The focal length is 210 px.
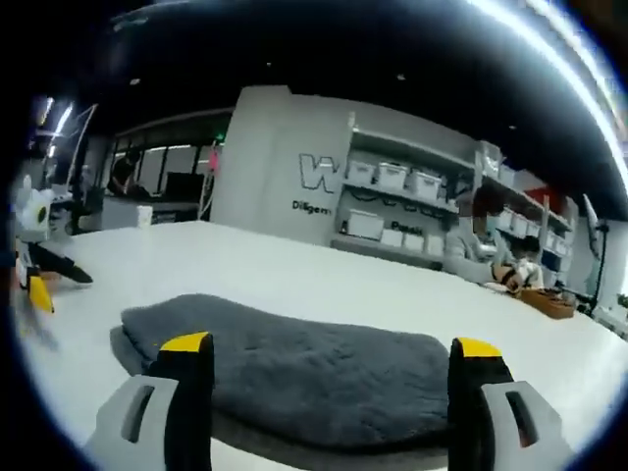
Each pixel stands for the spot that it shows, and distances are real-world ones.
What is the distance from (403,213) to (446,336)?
2423 mm

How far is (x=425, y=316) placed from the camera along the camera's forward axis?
1.248 ft

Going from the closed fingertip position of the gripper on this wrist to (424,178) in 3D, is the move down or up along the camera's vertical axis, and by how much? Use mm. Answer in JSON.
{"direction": "up", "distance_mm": 722}

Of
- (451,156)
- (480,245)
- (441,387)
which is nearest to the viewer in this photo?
(441,387)

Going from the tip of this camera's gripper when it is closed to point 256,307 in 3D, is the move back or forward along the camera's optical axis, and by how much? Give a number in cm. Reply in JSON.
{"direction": "forward", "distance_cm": 17.6}

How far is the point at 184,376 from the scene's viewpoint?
6.1cm

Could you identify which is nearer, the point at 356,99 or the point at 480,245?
the point at 480,245

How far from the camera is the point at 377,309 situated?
15.28 inches

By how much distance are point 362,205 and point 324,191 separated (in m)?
0.51

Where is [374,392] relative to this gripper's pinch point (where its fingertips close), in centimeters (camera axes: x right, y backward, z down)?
(3.8, -3.4, 9.1)

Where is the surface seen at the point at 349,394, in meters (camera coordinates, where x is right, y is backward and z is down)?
(0.025, -0.157, 0.143)

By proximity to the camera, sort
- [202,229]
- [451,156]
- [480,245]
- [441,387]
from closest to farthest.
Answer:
[441,387]
[202,229]
[480,245]
[451,156]

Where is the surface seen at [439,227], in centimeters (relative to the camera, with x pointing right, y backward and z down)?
(155.9, -250.4, -22.2)

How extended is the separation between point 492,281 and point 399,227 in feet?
6.00

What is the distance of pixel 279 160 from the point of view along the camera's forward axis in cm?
249.4

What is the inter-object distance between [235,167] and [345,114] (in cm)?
161.4

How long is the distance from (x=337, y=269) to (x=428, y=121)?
2914mm

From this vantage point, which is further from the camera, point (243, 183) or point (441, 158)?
point (243, 183)

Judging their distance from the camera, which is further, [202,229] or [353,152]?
[353,152]

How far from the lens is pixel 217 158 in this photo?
230.8 cm

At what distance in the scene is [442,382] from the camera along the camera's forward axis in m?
0.17

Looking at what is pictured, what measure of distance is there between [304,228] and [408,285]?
2.11 metres

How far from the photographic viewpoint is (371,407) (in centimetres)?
14.2

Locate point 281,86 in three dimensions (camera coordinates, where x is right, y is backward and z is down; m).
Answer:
(-0.587, -2.244, -2.173)

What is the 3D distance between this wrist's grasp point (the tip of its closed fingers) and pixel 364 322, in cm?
22.2

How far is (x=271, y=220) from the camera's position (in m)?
2.60

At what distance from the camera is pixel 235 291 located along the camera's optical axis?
1.096 feet
